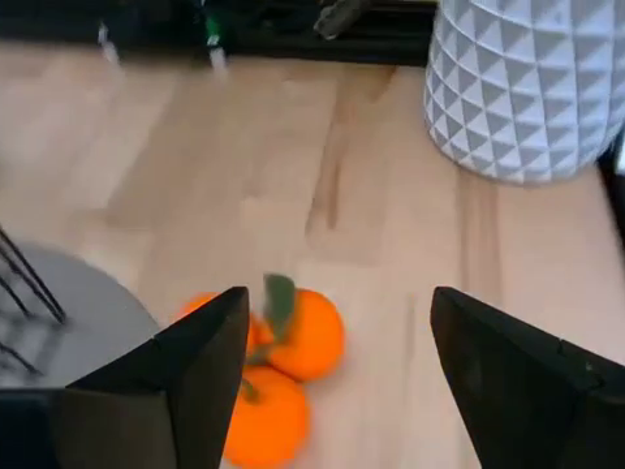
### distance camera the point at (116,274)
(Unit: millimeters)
283 millimetres

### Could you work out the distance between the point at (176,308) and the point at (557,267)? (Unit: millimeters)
255 millimetres

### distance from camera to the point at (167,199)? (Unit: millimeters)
323 millimetres

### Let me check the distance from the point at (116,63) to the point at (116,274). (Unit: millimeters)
276 millimetres

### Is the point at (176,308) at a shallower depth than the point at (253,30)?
yes

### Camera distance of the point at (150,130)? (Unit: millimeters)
372 millimetres

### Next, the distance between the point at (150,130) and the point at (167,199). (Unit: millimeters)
88 millimetres

